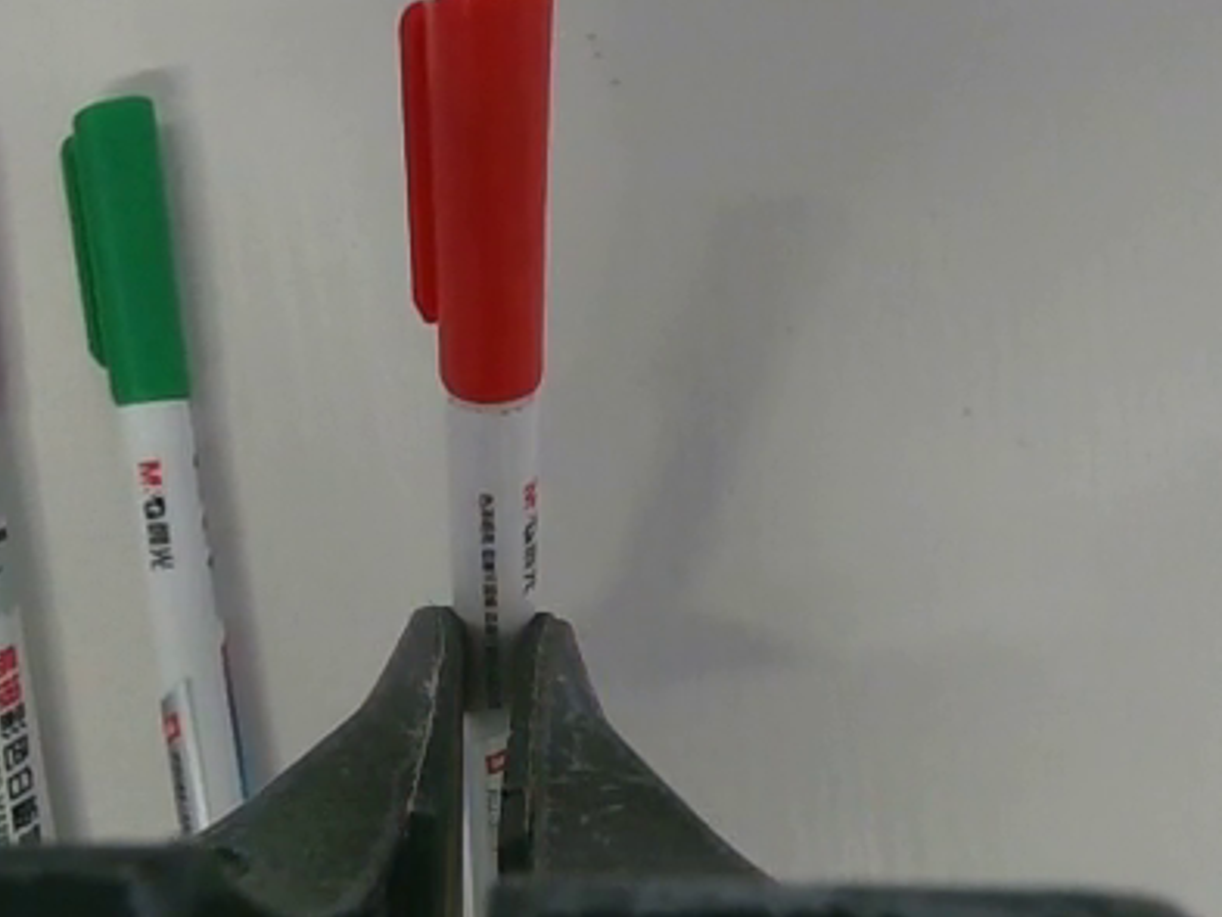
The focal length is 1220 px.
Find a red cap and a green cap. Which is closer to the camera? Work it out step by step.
Red cap: at (474, 45), depth ≈ 10.8 cm
Green cap: at (119, 222), depth ≈ 16.6 cm
Comparison: 10.8 < 16.6
Closer: red cap
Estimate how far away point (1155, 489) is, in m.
0.190
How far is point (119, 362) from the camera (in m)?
0.168
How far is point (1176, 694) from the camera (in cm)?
19.2
